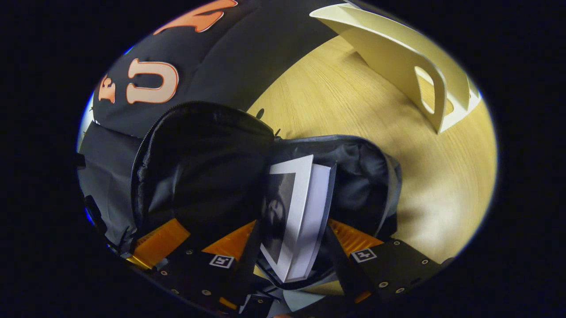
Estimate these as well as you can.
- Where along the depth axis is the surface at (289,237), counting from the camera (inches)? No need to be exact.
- 5 in
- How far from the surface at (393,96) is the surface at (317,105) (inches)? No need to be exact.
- 7 in
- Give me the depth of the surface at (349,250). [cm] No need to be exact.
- 7 cm
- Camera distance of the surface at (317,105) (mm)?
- 300 mm
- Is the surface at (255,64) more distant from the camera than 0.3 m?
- yep
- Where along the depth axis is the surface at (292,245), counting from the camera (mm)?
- 108 mm
